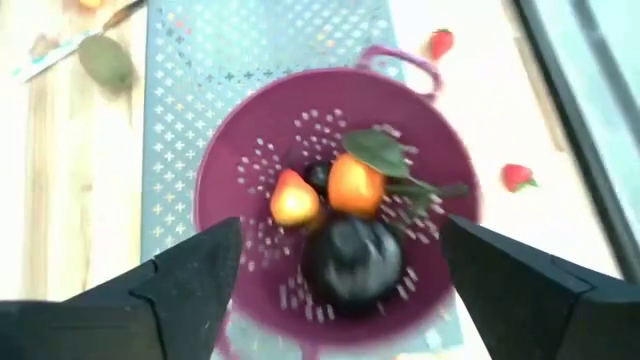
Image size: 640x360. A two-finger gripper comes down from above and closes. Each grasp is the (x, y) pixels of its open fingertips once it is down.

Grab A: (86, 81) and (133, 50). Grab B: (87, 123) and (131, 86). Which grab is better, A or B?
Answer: A

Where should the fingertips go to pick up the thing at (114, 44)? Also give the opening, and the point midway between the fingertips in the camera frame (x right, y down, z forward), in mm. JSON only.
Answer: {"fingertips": [[87, 86], [136, 50]], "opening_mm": 73, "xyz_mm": [-254, -137, 397]}

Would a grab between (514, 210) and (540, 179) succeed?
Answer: No

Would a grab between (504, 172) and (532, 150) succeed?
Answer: No

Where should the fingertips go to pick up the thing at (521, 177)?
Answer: [[500, 195], [532, 167]]

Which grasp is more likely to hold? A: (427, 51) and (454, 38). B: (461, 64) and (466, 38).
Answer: A

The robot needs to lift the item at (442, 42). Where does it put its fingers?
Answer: [[415, 33], [466, 50]]

